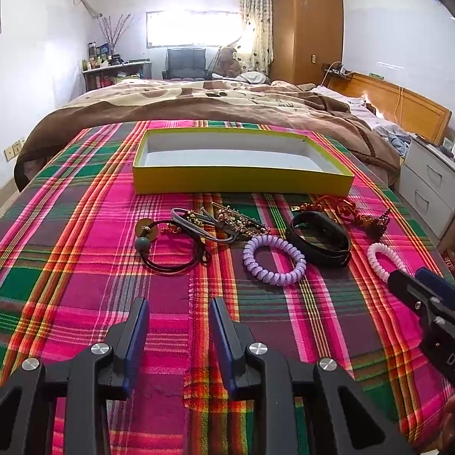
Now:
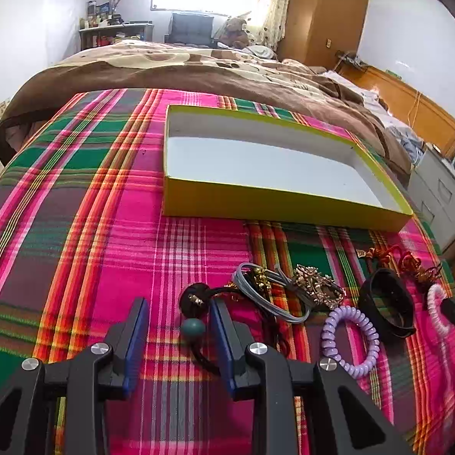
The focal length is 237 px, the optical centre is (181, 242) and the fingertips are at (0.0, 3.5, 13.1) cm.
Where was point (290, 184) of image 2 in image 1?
[234, 163]
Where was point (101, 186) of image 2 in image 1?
[98, 183]
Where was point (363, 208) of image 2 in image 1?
[301, 173]
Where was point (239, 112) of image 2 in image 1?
[208, 128]
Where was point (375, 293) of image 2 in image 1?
[310, 233]
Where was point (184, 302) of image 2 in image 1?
[138, 230]
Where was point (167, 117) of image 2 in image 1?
[145, 138]
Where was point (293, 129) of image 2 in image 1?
[252, 134]
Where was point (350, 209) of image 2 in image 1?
[289, 176]
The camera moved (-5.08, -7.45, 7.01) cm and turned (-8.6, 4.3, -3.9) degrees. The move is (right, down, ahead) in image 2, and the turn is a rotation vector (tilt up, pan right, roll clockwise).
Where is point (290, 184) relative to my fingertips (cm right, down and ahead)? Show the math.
Match in image 1: (234, 163)
Lens distortion: too large to triangulate
Estimated depth ≈ 21.1 cm
Right of the camera ≈ 10.9 cm
Down from the camera ≈ -5.8 cm
Offset = (right, down, depth) - fingertips = (10.9, -5.8, 21.1) - (0.0, 3.5, 13.1) = (10.9, -9.3, 8.0) cm
Between the fingers? no
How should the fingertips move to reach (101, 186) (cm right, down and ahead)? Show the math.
Match in image 1: (98, 183)
Lens distortion: small
Without the rotation = (98, 183) rotated by (8.6, -4.3, 3.9) degrees = (78, 134)
Shift in y = 134 - 186 = -52 px
Pixels from centre = 134 - 242 = -108 px
Depth = (focal length × move down - pixels from centre × move ahead) / shift = (237 × (-7.45) - (-108) × 7.01) / (-52) = (-1765.65 - (-757.08)) / (-52) = -1008.57 / (-52) = 19.4 cm
Right of the camera ≈ -7.0 cm
Down from the camera ≈ -4.9 cm
Offset = (right, down, depth) - fingertips = (-7.0, -4.9, 19.4) - (0.0, 3.5, 13.1) = (-7.0, -8.4, 6.3) cm
Between the fingers? no
